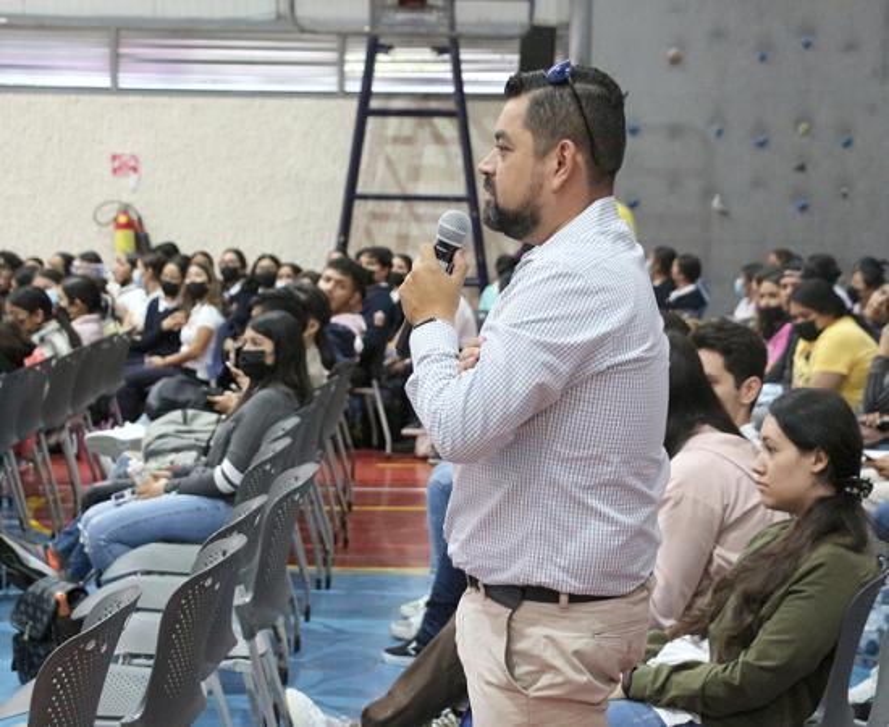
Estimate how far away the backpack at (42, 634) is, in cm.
405.5
